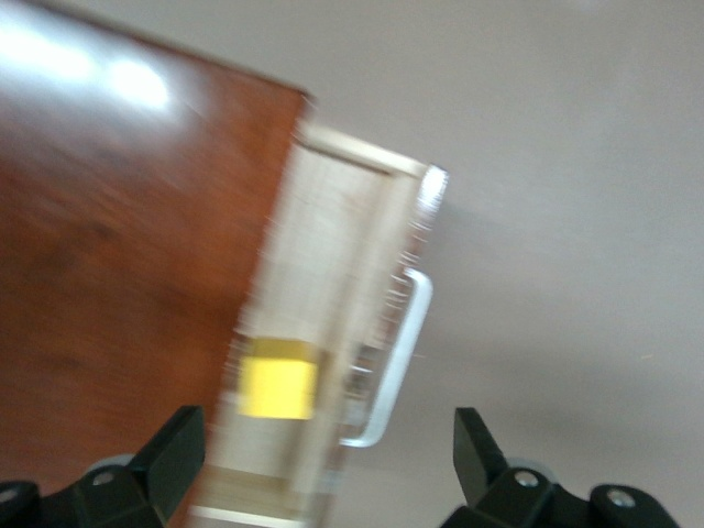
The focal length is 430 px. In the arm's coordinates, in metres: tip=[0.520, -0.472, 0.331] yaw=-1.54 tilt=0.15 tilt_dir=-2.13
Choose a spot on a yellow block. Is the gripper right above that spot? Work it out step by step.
Yellow block: pixel (279, 369)
Spot straight below the gripper: (312, 297)
Gap right in the image ≈ -0.030 m
Gap up in the image ≈ -0.049 m
Image right, in the arm's axes = (cos(yaw), sin(yaw)) = (cos(-1.54), sin(-1.54)) = (0.031, -1.000)
Image up, in the arm's axes = (-sin(yaw), cos(yaw)) = (1.000, 0.031)
Move = gap right × image right + gap up × image up = -0.030 × (0.031, -1.000) + (-0.049) × (1.000, 0.031) = (-0.050, 0.028) m
Goal = tip + move = (0.520, -0.472) + (-0.050, 0.028) = (0.470, -0.444) m
Distance to move = √((-0.050)² + 0.028²) = 0.057 m
Lined up (within 0.02 m)? 0.057 ≥ 0.02, so no
